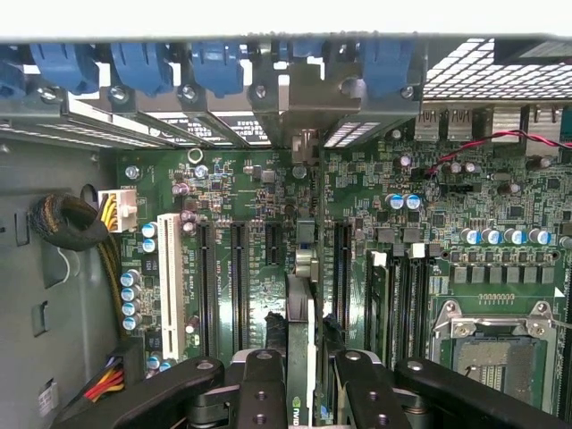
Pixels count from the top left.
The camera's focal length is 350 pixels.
* **the white connector strip depth from viewpoint (millimetres):** 206
* **the white connector strip len (millimetres):** 86
* **the white connector strip real width (millimetres):** 14
* **d(the green motherboard @ (260, 179), the square processor socket @ (496, 349)) (millimetres):** 179
* **the square processor socket or the blue card clips farther away:** square processor socket
